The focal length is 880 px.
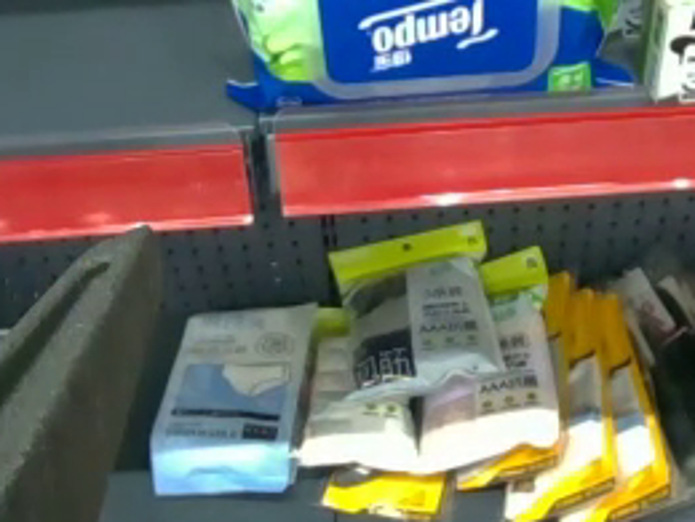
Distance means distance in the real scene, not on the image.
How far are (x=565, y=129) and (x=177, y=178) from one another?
0.18 metres

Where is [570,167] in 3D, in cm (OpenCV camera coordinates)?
(10.3, -4.3, 40.7)

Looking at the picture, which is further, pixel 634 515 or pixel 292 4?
pixel 634 515

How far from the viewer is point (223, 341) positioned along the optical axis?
0.83m

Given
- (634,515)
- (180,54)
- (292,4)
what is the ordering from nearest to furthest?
(292,4), (180,54), (634,515)

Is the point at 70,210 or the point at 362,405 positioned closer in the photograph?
the point at 70,210

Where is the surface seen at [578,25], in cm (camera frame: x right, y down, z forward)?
(10.0, -10.2, 38.2)

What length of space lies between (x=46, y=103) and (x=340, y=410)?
0.41 metres

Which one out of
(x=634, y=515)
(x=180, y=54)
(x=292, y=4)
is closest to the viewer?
(x=292, y=4)

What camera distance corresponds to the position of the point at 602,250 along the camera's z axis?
89.3 centimetres

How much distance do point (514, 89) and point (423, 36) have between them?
52 millimetres

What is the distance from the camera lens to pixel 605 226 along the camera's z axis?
875 millimetres

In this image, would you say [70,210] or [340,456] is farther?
[340,456]

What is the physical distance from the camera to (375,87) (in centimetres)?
39.9

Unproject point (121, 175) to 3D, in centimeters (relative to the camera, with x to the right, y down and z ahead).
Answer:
(-10.4, -3.9, 42.0)

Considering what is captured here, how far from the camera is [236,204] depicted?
16.65 inches

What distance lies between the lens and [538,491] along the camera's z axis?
2.337ft

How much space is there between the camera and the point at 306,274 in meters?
0.88

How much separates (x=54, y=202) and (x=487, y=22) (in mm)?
215

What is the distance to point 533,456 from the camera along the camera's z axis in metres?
0.72

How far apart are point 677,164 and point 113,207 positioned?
0.869 feet

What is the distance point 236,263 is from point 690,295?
1.473 feet

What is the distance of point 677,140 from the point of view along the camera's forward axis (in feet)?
1.33
